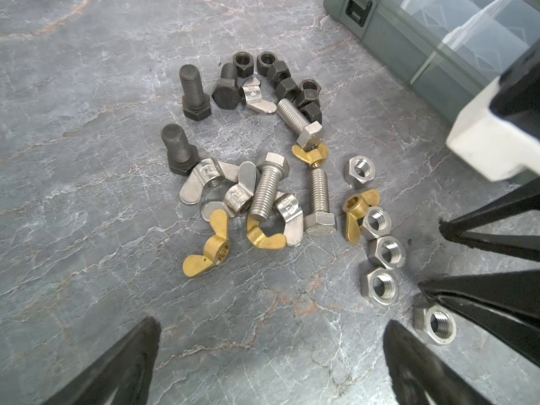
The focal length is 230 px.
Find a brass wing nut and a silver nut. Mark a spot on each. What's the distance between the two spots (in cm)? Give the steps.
Brass wing nut: pixel (356, 206), depth ≈ 17.9 cm
Silver nut: pixel (433, 321), depth ≈ 17.1 cm
Offset in the image plane ≈ 9.8 cm
Depth offset = 17.9 - 17.1 = 0.8 cm
Distance = √(offset in the image plane² + depth offset²) = √(9.8² + 0.8²) = 9.8 cm
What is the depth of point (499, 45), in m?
0.224
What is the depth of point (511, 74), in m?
0.088
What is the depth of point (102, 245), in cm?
16.4
